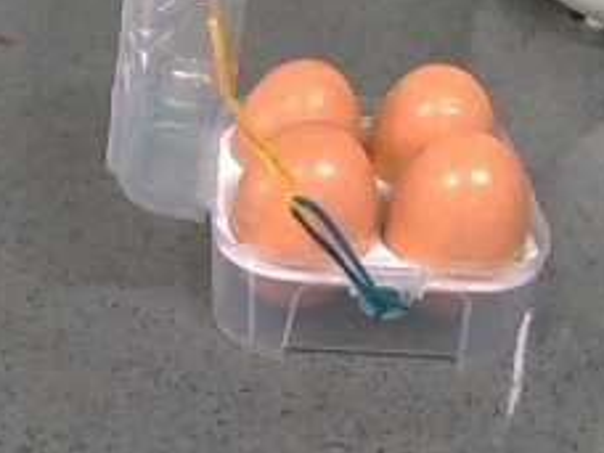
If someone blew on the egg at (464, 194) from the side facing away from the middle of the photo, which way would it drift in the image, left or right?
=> left
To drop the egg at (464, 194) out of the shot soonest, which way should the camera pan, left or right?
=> left
